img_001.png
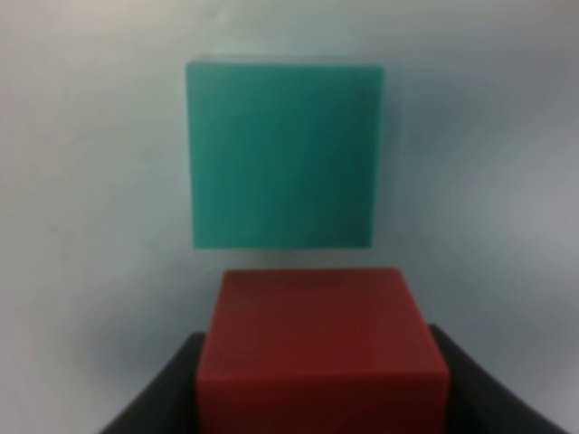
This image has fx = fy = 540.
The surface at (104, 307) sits 15.9 cm from the camera.
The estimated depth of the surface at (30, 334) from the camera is 15.8 cm.
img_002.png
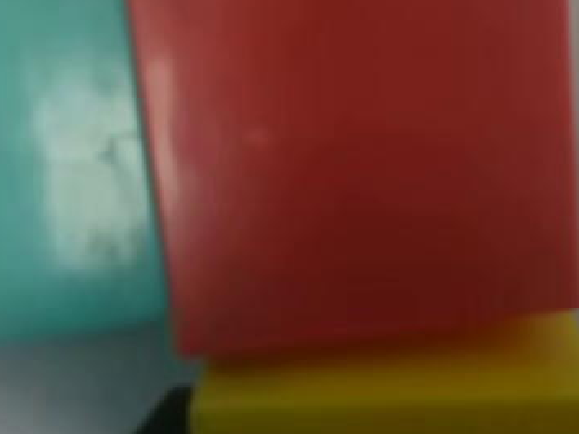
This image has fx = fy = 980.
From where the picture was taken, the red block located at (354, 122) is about 9.2 cm away.
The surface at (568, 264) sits 9.5 cm from the camera.
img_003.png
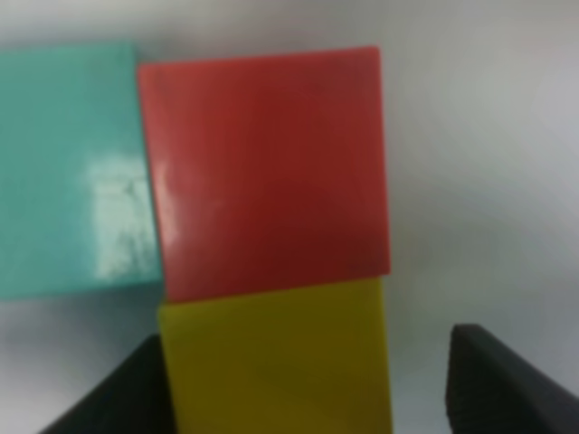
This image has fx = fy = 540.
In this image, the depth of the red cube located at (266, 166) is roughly 9.6 cm.
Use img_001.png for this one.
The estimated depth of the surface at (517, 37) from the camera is 14.8 cm.
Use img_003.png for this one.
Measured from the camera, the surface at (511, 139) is 13.6 cm away.
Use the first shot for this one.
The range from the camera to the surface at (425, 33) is 14.6 cm.
